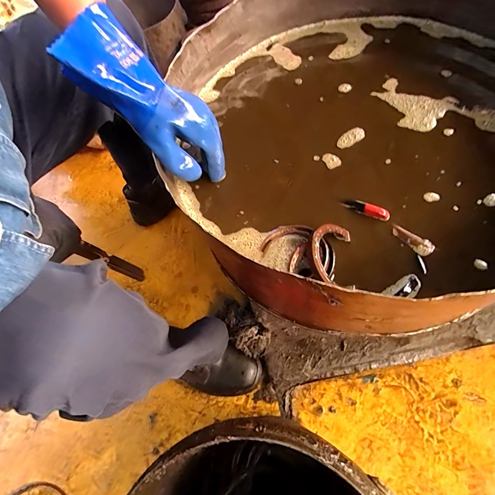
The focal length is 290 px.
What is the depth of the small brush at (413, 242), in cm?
34.7
